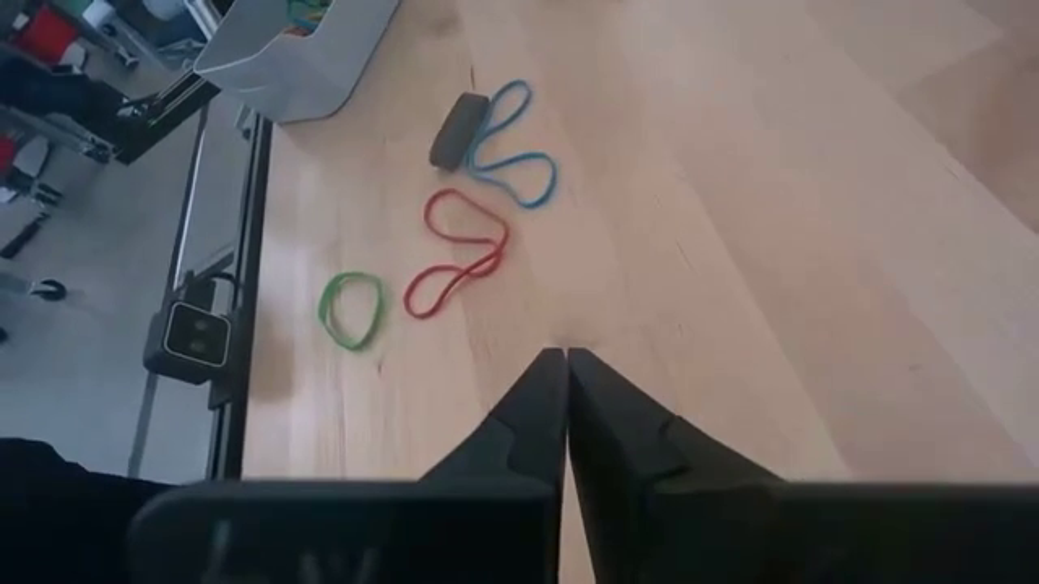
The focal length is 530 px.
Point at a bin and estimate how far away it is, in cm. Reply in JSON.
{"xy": [289, 73], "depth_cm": 44.6}
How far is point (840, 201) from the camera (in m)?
0.226
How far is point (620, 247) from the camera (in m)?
0.272
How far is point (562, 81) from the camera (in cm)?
34.9
